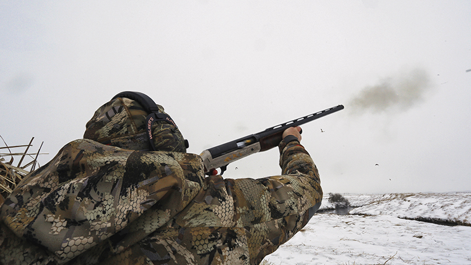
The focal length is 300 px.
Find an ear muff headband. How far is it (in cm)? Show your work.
Position in the image: (151, 111)
Edge pixels: (129, 91), (186, 148)
Size in the image = sqrt((186 - 129)**2 + (148 - 91)**2) = 81 px
Real size ~ 19.9 cm
Distance = focal length * real size / size in the image = 300 * 19.9 / 81 = 73.7 cm
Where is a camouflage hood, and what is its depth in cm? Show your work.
Position in the image: (131, 127)
Edge pixels: (91, 119), (184, 140)
Size in the image = sqrt((184 - 91)**2 + (140 - 119)**2) = 95 px
Real size ~ 22.9 cm
Distance = focal length * real size / size in the image = 300 * 22.9 / 95 = 72.3 cm
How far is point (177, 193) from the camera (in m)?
0.538
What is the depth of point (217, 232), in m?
0.572
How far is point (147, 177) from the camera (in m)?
0.523
